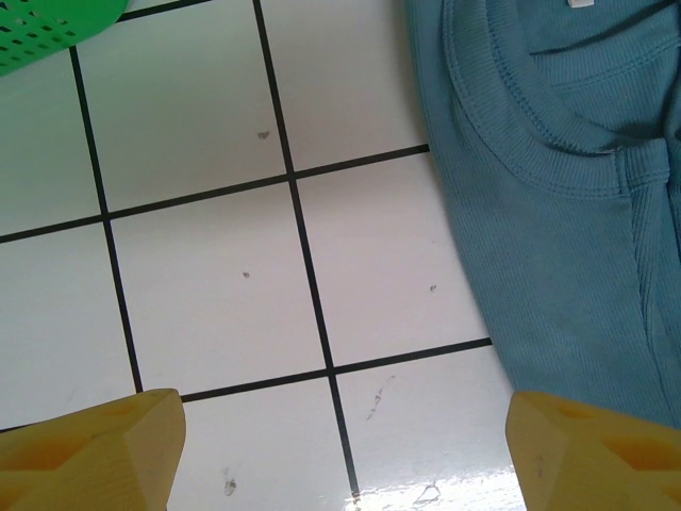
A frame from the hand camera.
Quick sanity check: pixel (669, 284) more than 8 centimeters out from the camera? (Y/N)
Y
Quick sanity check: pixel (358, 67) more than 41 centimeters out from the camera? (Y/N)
N
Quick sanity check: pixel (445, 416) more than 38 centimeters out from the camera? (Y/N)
N
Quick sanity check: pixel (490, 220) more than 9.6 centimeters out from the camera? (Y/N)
Y
